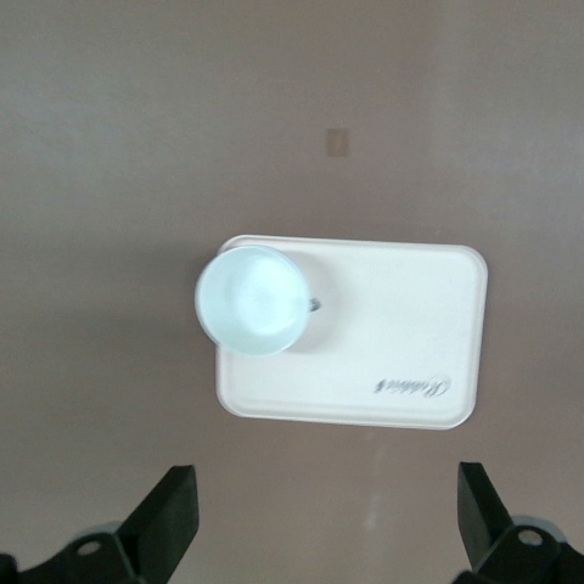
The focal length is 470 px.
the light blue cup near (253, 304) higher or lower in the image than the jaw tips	higher
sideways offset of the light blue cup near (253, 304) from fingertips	left 0.110 metres
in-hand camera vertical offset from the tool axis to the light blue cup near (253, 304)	up 0.021 metres
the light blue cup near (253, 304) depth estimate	0.534 metres
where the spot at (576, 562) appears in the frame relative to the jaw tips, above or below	below
